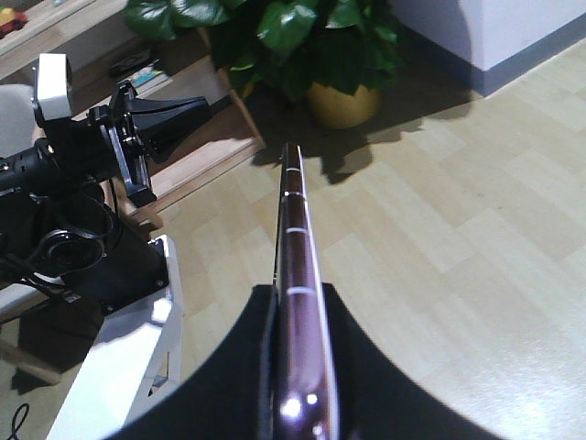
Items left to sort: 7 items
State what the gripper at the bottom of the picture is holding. A slim, glossy purple and black object
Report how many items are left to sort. There are 7 items left to sort.
Which has more distance from the camera: pixel x=569, y=118 or pixel x=236, y=131? Answer in a sentence. Pixel x=236, y=131 lies farther out.
Which one is less deep in the scene, pixel x=315, y=28 or pixel x=326, y=102? Tell me briefly. Pixel x=315, y=28.
Distance from camera to pixel x=407, y=335 minus distance to pixel x=165, y=411: what is it, in centimetres? Answer in a sentence. That's about 114 cm.
Need depth of the phone at x=290, y=211 from the camera. (Unit: centimetres) Answer in a sentence. The phone at x=290, y=211 sits about 14 cm away.
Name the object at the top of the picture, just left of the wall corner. A green leafy potted plant
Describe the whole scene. The view looks down over a pale wood-look floor, with a glossy purple and black object upright in the foreground. A black robotic arm with cables is on the left beside a white surface. A leafy plant in a yellowish pot stands in the background near a wall.
